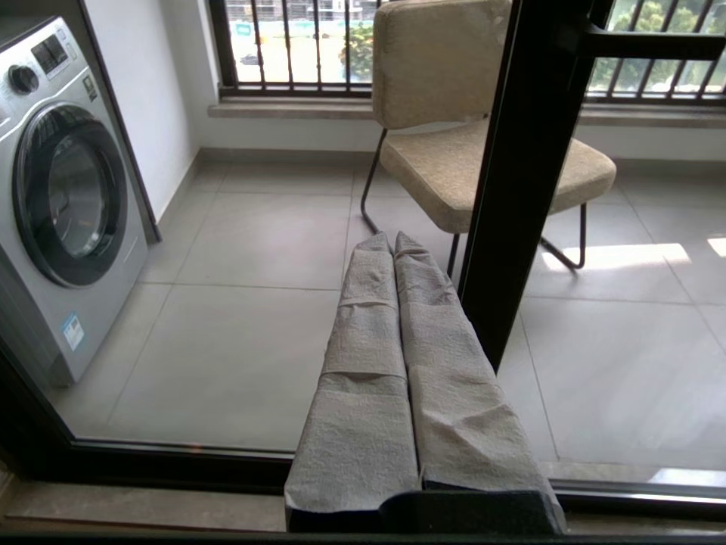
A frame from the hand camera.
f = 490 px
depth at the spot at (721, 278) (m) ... 1.67
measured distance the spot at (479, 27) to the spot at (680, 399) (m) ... 1.24
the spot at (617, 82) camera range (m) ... 2.02
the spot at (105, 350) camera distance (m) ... 1.43
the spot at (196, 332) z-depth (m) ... 1.49
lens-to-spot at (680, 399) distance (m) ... 1.34
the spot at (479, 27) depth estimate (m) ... 1.58
